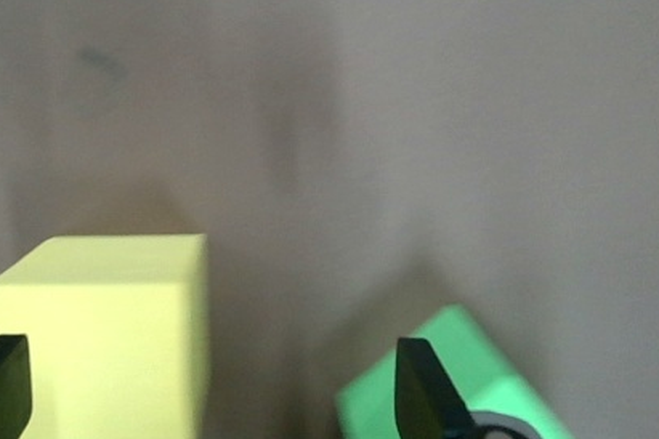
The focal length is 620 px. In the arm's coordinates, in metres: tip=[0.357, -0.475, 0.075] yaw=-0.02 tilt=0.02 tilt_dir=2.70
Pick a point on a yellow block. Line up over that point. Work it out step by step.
Yellow block: at (109, 308)
Where the gripper would land: (229, 276)
Gap right in the picture ≈ -0.034 m
Gap up in the picture ≈ 0.008 m, after correcting for the viewing angle (in raw pixels, the point is below the landing spot)
Picture right, in the arm's axes = (cos(yaw), sin(yaw)) = (cos(-0.02), sin(-0.02)) = (1.000, -0.020)
Picture up, in the arm's axes = (-sin(yaw), cos(yaw)) = (0.020, 1.000)
Move = gap right × picture right + gap up × picture up = -0.034 × (1.000, -0.020) + 0.008 × (0.020, 1.000) = (-0.034, 0.009) m
Target = tip + move = (0.357, -0.475) + (-0.034, 0.009) = (0.323, -0.466) m
Length of the move = √((-0.034)² + 0.009²) = 0.035 m
Already lined up (within 0.02 m)? 0.035 ≥ 0.02, so no
